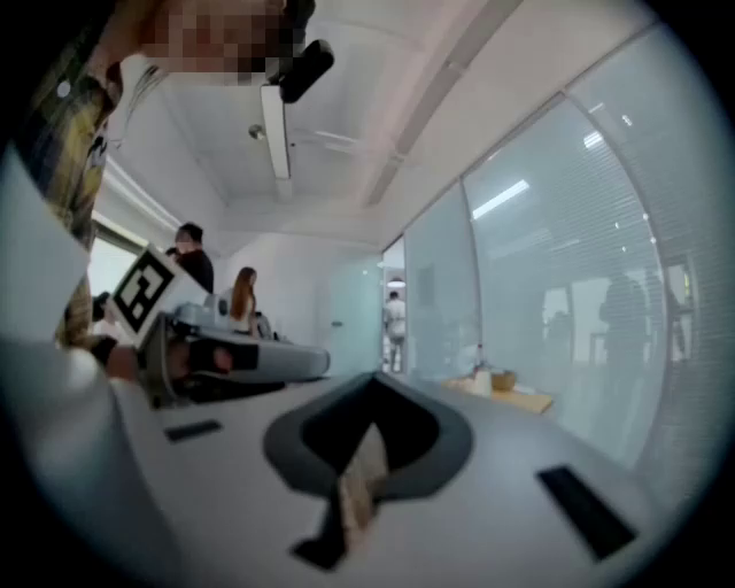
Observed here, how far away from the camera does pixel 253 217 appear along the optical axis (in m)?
2.663

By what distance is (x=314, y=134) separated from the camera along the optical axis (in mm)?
1752

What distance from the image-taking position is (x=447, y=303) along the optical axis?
4.715 ft

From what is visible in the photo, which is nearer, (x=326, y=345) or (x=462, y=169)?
(x=462, y=169)

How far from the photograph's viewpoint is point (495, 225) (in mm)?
991

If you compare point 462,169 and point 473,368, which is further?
point 462,169

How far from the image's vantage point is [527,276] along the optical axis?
0.773 meters

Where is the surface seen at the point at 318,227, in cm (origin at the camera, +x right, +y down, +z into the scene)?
(-92.6, -115.7, 301.1)

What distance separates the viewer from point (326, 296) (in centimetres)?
278.3

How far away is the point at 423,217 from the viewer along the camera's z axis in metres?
1.899

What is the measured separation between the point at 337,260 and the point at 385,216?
48.04 inches

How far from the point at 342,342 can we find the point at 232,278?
81.67 inches

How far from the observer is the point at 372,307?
2.986 meters

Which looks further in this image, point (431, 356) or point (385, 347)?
point (385, 347)

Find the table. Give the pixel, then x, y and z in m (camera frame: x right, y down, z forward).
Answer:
(512,397), at (0.747, 0.558, 0.661)

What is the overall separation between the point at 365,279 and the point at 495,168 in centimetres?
244.6

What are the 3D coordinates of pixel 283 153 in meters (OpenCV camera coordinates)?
(-0.907, -1.453, 1.433)

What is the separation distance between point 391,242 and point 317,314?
1.665 metres
